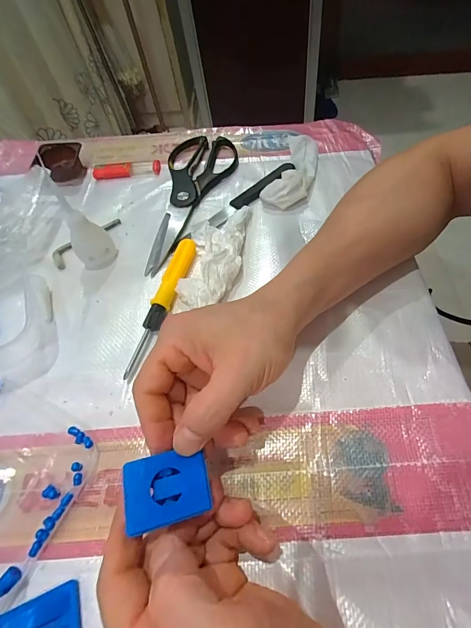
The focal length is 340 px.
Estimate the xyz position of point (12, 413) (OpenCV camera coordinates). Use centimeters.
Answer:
(-17.2, 7.4, 29.2)

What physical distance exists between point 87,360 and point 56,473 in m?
0.084

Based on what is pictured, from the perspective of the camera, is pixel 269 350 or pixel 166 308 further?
pixel 166 308

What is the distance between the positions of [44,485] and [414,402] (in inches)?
10.53

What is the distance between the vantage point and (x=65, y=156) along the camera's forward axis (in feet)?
1.423

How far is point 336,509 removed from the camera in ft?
0.764

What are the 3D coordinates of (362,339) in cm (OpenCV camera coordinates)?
(10.9, 2.0, 28.5)

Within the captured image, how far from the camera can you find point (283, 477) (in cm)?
24.3

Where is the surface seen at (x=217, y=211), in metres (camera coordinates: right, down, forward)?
(-0.020, -0.120, 0.381)

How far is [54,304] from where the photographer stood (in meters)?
0.337

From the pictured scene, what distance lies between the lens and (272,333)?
212mm

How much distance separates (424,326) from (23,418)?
0.332 m

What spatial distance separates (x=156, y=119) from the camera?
1.699 m

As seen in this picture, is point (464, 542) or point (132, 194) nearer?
point (464, 542)

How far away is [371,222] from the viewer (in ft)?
0.872

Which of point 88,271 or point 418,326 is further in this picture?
point 88,271

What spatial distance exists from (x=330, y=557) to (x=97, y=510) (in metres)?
0.152

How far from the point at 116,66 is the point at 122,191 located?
1464 millimetres

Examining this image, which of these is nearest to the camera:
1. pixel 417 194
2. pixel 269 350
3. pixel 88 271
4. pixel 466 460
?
pixel 269 350

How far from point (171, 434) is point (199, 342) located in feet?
0.181

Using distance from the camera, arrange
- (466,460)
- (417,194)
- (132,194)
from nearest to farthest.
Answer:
1. (466,460)
2. (417,194)
3. (132,194)

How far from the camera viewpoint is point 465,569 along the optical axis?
210 mm

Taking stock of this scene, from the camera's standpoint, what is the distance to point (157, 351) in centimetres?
21.7
